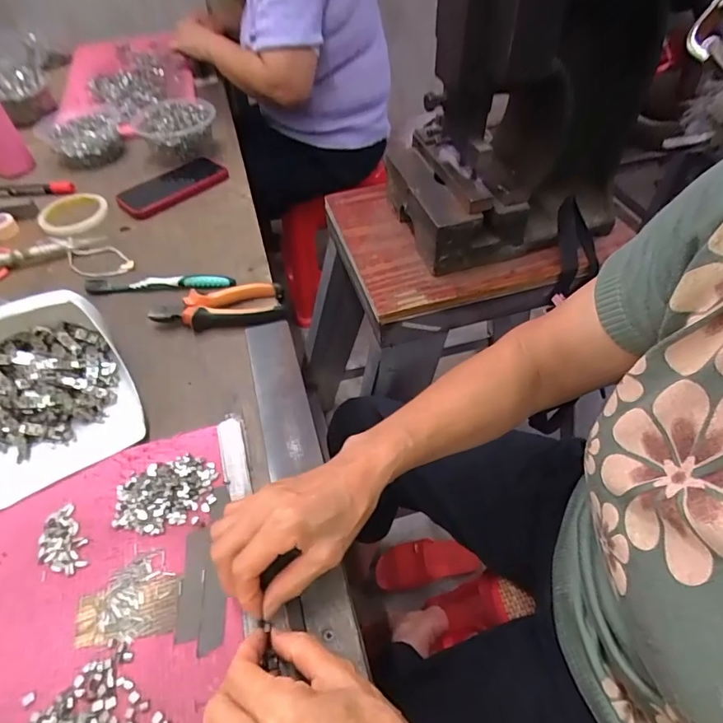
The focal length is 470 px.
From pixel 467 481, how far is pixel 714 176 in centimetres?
45.4

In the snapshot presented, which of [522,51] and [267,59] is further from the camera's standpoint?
[267,59]

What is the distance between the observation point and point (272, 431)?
17.57 inches

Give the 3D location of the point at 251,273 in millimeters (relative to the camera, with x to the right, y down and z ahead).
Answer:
(-145, -115, 612)

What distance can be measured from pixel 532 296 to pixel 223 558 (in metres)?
0.527

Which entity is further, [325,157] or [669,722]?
[325,157]

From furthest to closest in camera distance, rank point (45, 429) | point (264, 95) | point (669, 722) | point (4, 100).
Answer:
point (264, 95) → point (4, 100) → point (45, 429) → point (669, 722)

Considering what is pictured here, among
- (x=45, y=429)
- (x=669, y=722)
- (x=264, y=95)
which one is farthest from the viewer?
(x=264, y=95)

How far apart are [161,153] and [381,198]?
0.374 m

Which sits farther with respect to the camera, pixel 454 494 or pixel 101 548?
pixel 454 494

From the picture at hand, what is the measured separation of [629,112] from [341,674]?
0.663 m

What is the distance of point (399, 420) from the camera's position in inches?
15.25

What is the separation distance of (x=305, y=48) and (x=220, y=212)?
0.566 metres

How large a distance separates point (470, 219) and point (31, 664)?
59.5 centimetres

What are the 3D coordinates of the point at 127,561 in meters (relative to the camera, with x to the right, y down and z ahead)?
(-0.185, 0.157, 0.367)

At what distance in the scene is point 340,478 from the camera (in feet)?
1.097

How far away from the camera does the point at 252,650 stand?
292 millimetres

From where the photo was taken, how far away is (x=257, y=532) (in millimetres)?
306

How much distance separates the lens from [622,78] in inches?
21.17

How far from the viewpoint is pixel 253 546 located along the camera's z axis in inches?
11.92

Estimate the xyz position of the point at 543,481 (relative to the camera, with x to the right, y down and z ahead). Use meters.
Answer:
(0.208, 0.137, 0.532)

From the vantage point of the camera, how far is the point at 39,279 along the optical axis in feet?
2.030

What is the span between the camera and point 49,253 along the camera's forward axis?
0.634 m
